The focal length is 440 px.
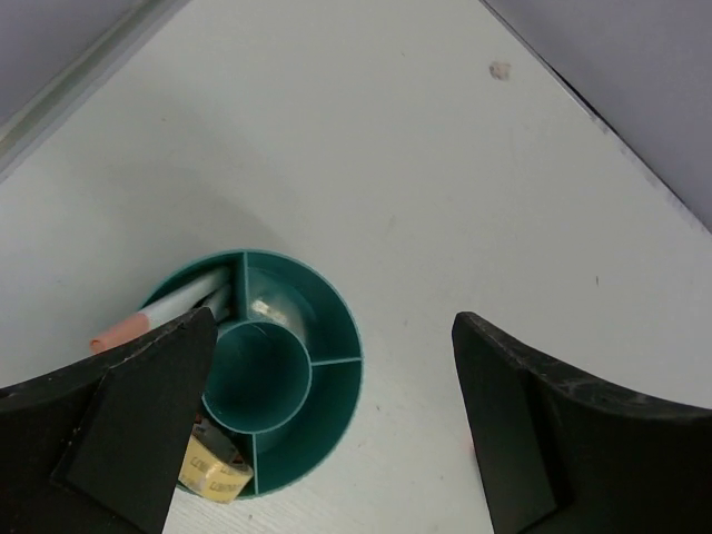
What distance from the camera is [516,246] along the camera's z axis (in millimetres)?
469

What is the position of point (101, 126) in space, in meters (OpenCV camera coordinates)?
(-0.190, -0.112, 0.334)

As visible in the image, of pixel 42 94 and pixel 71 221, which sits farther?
pixel 42 94

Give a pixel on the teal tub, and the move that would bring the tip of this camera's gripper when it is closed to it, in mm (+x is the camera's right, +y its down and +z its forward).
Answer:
(340, 418), offset (1, 82, 142)

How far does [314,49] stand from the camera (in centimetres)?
40.7

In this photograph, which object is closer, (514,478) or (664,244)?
(514,478)

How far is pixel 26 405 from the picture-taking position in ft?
0.226

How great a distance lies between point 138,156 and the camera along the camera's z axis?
0.342m

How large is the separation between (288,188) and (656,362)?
0.490 metres

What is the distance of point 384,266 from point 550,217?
219 millimetres

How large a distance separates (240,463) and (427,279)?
0.244 m

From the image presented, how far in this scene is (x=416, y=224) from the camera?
16.81 inches

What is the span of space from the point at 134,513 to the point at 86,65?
390 mm

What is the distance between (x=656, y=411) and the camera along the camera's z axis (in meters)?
0.064

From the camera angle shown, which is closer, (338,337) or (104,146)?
(338,337)

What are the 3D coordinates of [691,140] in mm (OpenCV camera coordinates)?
(420, -159, 527)

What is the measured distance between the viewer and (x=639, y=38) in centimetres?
46.5

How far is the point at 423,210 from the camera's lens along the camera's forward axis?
431 millimetres

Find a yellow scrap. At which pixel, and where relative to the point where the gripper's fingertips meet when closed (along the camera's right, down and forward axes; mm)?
(214, 472), offset (-61, 83, 65)
